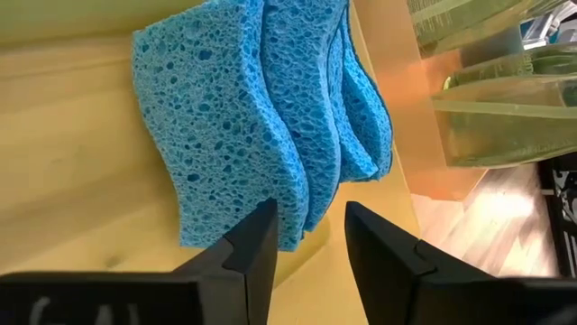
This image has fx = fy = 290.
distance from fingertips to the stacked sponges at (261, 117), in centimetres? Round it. 4 cm
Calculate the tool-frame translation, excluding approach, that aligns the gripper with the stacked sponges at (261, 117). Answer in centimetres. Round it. left by 2 cm; up by 3 cm
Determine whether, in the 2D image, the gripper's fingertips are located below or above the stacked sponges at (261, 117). below
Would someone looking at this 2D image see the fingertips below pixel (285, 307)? no
